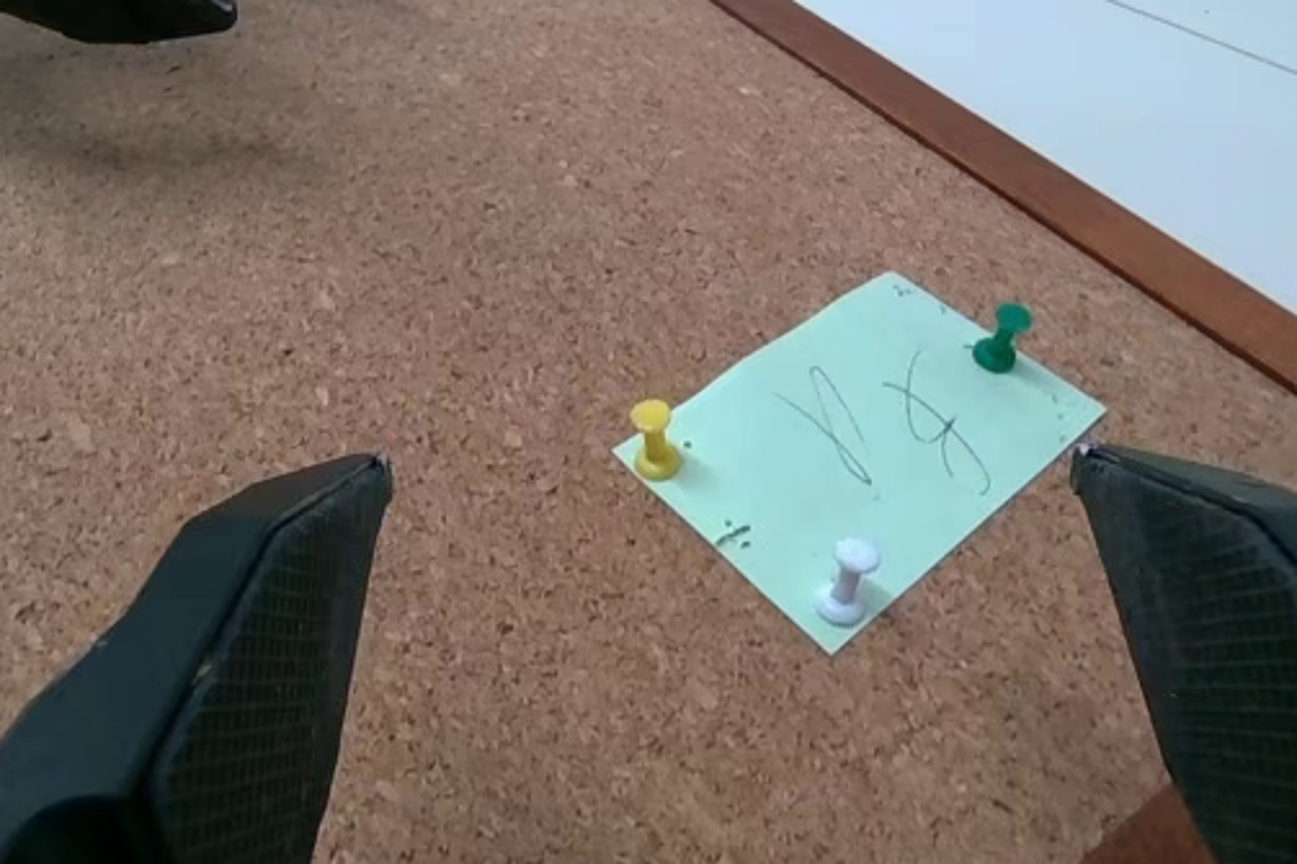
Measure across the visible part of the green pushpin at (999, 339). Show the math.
Actual span ≈ 1.4 cm
Edges: (988, 370), (1014, 303)
Apparent span = √((1014 - 988)² + (370 - 303)²) = 72 px
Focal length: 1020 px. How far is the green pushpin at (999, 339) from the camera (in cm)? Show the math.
Depth = focal length × actual span / apparent span = 1020 × 1.4 / 72 = 19.8 cm
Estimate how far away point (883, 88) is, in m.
0.25
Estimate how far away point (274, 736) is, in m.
0.07
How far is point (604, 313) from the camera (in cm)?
19.5
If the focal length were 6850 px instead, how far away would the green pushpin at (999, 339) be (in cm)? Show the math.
Depth = focal length × actual span / apparent span = 6850 × 1.4 / 72 = 133.2 cm
